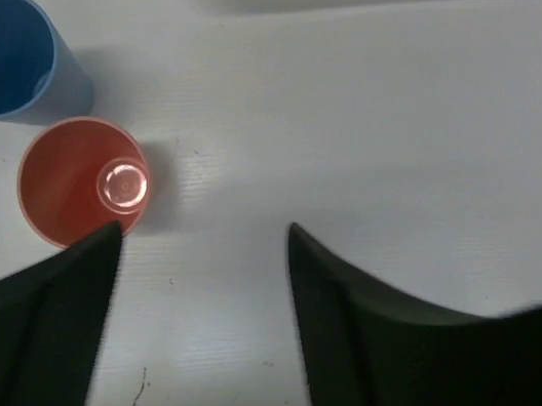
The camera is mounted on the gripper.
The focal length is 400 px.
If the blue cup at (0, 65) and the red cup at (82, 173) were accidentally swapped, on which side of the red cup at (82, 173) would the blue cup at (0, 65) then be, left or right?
right
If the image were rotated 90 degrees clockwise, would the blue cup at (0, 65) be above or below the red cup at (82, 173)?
above
